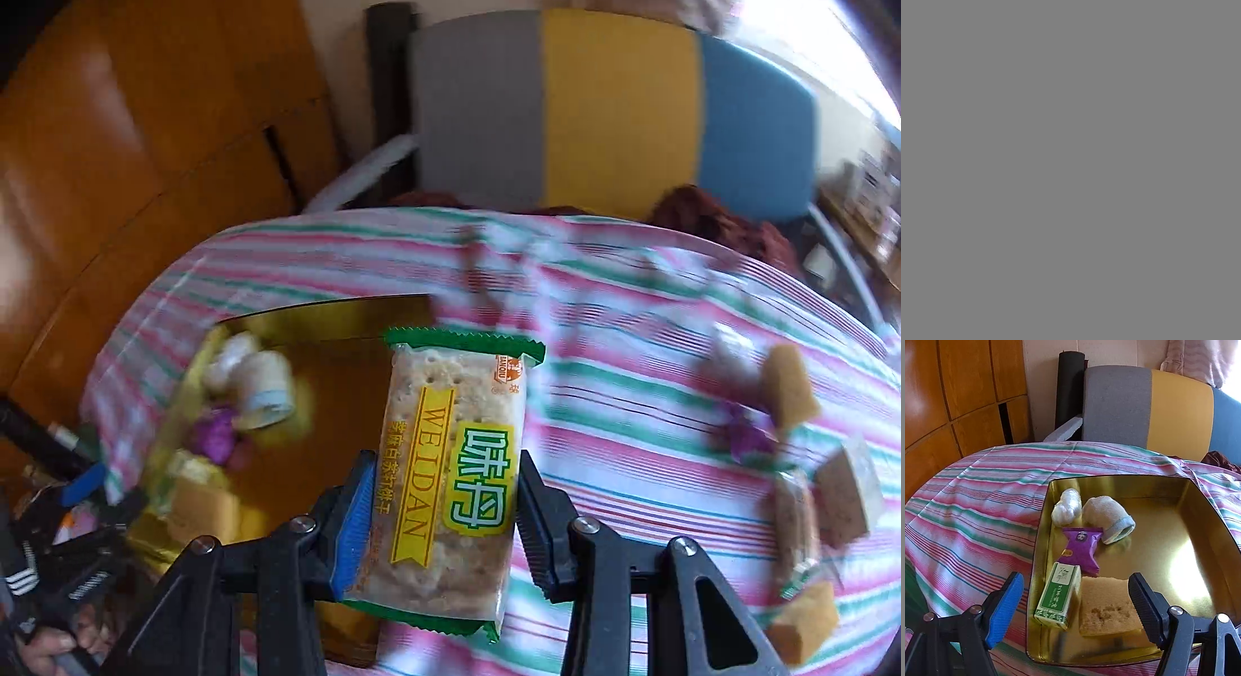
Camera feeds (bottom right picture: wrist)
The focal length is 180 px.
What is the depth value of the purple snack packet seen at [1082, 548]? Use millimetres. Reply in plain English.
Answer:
From where the picture was taken, the purple snack packet seen at [1082, 548] is about 217 mm away.
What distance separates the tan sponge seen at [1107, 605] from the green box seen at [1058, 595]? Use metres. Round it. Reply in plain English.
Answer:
The actual distance between the tan sponge seen at [1107, 605] and the green box seen at [1058, 595] is close to 0.05 m.
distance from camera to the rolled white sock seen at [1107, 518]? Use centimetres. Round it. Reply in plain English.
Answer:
Looking through the camera, the rolled white sock seen at [1107, 518] is about 24 cm away.
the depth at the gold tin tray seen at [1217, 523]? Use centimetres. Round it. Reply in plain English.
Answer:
Relative to the camera, the gold tin tray seen at [1217, 523] sits at a depth of 21 cm.
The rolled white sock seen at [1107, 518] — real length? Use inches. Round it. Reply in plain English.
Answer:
In the real world, the longest dimension of the rolled white sock seen at [1107, 518] is about 3 in.
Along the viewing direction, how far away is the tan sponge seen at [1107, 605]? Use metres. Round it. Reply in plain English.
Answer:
The tan sponge seen at [1107, 605] lies at roughly 0.16 m from the camera.
